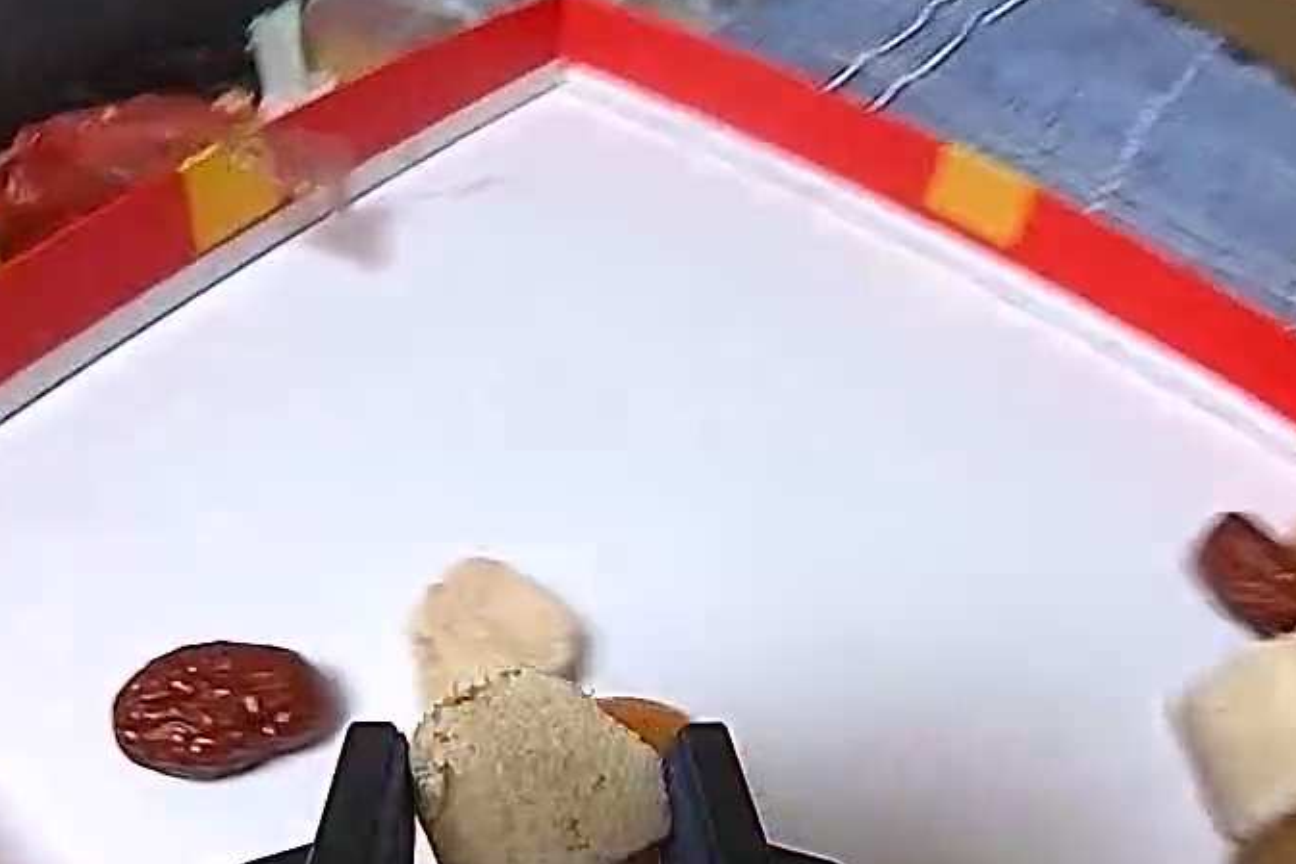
Dragging the red date to the left in the image: away from the centre or toward the centre?
Options: toward the centre | away from the centre
Answer:
away from the centre
When adding a border on one side to centre the red-rimmed white tray at (1085, 229), which side gets the border, right or left?
Options: right | left
Answer:
right
If you push the red date toward the centre of the photo, on which side of it are you, right or left?
Options: left | right
Answer:
left
